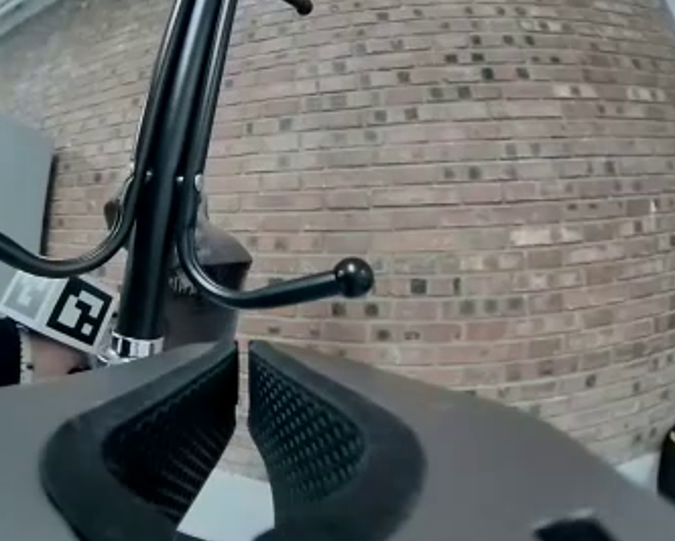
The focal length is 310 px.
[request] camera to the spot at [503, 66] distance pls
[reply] 31.4 inches
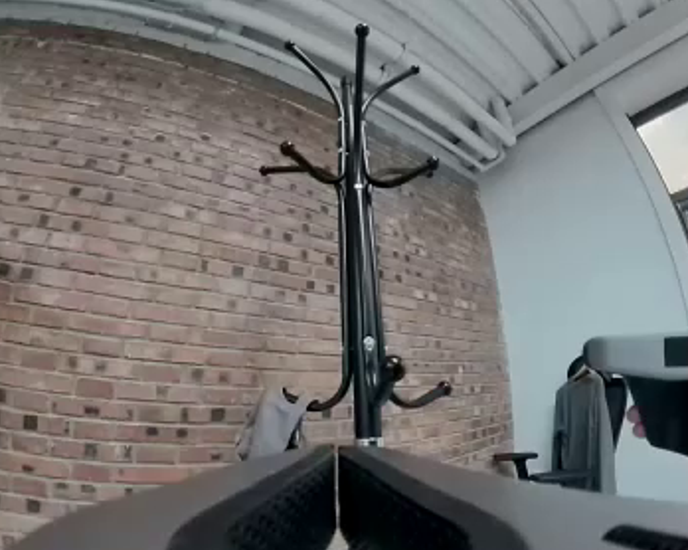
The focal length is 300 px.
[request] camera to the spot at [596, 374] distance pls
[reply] 40.6 inches
